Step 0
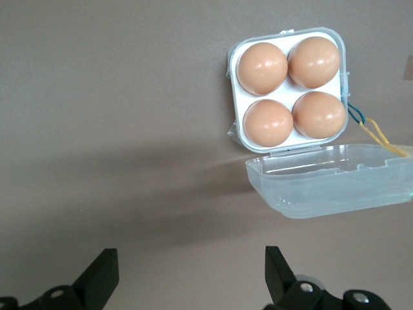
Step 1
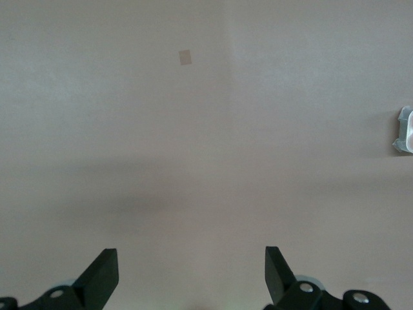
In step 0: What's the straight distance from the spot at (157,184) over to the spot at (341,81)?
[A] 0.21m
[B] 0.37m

[A] 0.21m

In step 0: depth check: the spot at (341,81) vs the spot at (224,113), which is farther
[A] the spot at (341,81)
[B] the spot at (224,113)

[B] the spot at (224,113)

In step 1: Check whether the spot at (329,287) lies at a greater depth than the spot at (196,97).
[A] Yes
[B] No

[A] Yes

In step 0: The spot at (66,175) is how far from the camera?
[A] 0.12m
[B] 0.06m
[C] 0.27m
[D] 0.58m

[C] 0.27m

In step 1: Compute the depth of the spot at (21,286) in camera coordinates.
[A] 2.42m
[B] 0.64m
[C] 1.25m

[B] 0.64m

